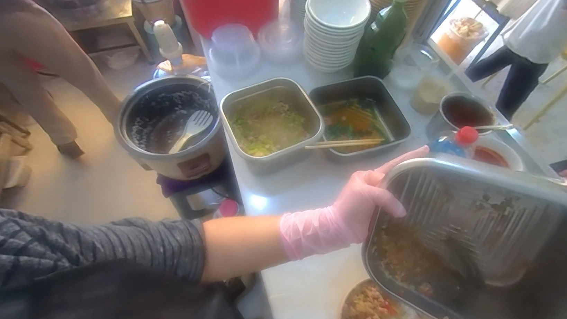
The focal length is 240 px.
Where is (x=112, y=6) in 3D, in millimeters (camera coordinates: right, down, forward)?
(-1136, -1021, 1613)

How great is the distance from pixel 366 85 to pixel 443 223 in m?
0.381

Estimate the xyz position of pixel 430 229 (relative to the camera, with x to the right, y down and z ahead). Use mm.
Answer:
(212, 101, 350)

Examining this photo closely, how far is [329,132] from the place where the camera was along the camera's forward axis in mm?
577

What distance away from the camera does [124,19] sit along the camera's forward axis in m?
1.554

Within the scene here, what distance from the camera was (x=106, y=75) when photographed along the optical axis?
6.302ft

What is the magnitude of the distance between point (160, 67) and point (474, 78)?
1929 mm

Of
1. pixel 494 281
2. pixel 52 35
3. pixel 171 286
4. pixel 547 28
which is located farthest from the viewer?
pixel 547 28

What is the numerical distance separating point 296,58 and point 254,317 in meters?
1.055

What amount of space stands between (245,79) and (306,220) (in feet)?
1.613

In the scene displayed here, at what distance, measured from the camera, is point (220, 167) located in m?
0.965

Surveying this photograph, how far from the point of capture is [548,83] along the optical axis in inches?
72.78

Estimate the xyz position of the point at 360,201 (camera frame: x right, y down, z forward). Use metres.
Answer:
(0.087, 0.048, 0.275)

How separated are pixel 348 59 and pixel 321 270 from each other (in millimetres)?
520

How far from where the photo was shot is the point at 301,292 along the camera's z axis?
432mm

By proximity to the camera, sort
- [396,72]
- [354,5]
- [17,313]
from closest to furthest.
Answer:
1. [17,313]
2. [354,5]
3. [396,72]

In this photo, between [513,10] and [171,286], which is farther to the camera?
[513,10]

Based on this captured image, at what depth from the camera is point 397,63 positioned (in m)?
0.689

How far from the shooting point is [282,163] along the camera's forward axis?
0.542m

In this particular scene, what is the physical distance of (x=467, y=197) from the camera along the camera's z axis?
316 mm

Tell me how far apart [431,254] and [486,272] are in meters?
0.064

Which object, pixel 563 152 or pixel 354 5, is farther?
pixel 563 152

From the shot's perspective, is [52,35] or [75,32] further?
[75,32]
